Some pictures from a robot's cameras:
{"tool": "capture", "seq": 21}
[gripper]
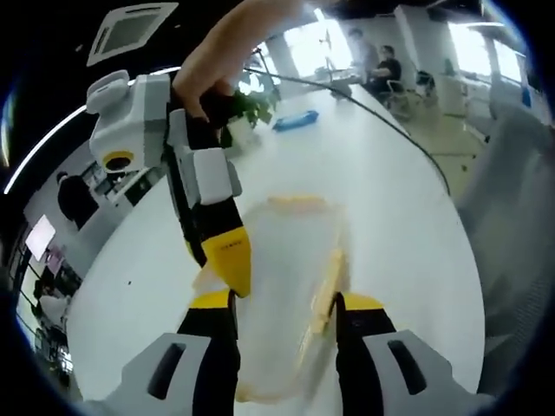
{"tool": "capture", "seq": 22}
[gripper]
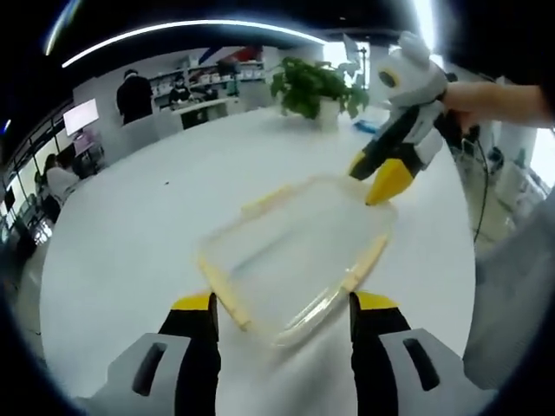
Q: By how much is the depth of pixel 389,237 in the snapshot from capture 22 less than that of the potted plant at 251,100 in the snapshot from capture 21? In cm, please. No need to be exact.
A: 35 cm
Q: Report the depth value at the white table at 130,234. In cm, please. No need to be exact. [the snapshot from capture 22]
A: 23 cm
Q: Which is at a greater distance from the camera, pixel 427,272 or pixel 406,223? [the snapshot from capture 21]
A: Pixel 406,223
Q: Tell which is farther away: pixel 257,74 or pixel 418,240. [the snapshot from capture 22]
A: Pixel 257,74
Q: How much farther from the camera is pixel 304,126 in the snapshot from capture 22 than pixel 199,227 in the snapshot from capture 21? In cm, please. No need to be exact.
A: 57 cm
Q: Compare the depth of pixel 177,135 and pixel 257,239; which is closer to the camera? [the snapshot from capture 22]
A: Pixel 257,239
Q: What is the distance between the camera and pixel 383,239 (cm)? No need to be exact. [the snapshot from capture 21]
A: 19 cm
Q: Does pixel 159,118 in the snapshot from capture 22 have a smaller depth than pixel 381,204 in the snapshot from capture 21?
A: No
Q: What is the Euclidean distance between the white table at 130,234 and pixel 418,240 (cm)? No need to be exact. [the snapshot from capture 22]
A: 46 cm
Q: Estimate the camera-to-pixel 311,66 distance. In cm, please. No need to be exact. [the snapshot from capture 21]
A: 296 cm
